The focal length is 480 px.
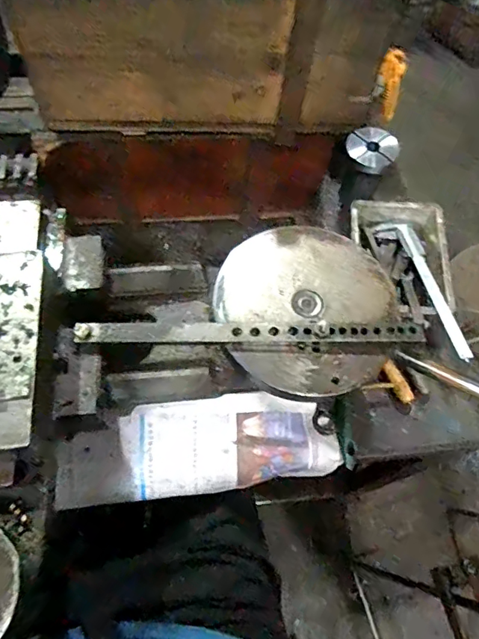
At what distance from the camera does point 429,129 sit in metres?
2.298

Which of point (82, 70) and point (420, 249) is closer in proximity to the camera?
point (82, 70)

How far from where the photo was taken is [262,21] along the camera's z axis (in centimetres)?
45.2

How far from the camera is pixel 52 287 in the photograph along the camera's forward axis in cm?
46.1

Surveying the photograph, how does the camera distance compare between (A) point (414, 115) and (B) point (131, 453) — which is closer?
(B) point (131, 453)

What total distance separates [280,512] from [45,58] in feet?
3.287

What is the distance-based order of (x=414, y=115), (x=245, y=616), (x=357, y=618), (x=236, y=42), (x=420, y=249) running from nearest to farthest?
1. (x=236, y=42)
2. (x=245, y=616)
3. (x=420, y=249)
4. (x=357, y=618)
5. (x=414, y=115)

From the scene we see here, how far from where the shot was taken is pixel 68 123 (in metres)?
0.539

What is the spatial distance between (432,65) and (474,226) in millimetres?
874

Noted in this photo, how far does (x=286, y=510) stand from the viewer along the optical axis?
113.7 cm

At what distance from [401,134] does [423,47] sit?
380mm

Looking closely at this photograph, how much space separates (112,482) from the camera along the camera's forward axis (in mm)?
543

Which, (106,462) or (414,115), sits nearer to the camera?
(106,462)

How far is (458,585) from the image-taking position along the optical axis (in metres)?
0.587

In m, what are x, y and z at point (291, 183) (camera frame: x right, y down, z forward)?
(0.070, -0.183, 0.649)

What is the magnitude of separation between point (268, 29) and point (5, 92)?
18.41 inches

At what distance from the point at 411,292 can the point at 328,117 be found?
244mm

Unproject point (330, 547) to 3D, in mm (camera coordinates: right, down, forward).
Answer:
(212, 531, 1124)

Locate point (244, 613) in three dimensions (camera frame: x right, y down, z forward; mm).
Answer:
(5, 320, 526)

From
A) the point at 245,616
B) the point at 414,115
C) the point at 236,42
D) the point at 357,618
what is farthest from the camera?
the point at 414,115

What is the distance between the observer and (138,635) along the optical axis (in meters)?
0.479

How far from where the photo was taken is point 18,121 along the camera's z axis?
2.564ft

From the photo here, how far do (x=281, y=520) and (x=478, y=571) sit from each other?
602 mm
